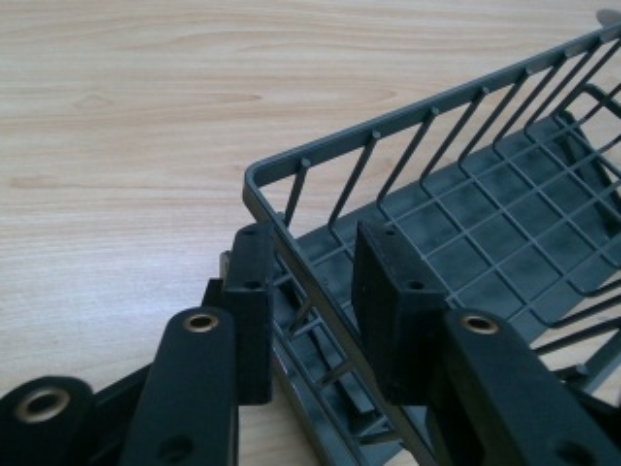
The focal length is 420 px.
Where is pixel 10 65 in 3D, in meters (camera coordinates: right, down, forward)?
(-0.183, -0.103, 0.239)

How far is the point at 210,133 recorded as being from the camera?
0.248 m

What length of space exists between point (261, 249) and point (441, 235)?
0.485 ft

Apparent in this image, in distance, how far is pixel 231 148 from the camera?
0.246 metres

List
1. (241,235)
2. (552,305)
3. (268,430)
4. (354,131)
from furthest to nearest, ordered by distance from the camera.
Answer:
1. (552,305)
2. (268,430)
3. (354,131)
4. (241,235)

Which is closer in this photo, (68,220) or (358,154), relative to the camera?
(68,220)

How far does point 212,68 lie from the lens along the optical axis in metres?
0.276

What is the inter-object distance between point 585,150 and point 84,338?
11.24 inches

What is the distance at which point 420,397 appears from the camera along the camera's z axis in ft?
0.255

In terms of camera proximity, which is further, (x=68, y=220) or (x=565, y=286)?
(x=565, y=286)

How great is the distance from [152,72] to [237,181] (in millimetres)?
100

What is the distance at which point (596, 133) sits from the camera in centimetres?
33.4

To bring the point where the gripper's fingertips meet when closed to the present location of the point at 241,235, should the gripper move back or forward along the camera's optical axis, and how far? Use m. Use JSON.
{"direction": "back", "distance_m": 0.023}

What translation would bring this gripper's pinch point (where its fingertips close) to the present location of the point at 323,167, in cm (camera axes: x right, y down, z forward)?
(0.7, -4.5, 14.1)

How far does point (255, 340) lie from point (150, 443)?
28mm

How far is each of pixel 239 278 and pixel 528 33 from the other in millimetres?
414

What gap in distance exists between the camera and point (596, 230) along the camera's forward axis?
9.66 inches

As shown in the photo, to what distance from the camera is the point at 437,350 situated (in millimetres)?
72

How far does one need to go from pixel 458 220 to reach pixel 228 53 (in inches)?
7.46

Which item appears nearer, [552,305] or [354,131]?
[354,131]

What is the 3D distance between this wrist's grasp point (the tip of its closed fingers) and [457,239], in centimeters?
10.8

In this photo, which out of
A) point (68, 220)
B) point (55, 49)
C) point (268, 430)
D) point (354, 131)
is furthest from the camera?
point (55, 49)

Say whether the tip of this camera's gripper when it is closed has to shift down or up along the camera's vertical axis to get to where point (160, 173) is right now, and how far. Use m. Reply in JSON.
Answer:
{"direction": "up", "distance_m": 0.039}

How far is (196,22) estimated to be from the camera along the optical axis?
296mm

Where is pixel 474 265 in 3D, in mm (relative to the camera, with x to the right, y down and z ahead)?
(78, 15, 210)

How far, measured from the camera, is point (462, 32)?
0.365 metres

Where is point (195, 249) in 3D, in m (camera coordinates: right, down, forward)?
(-0.058, 0.008, 0.208)
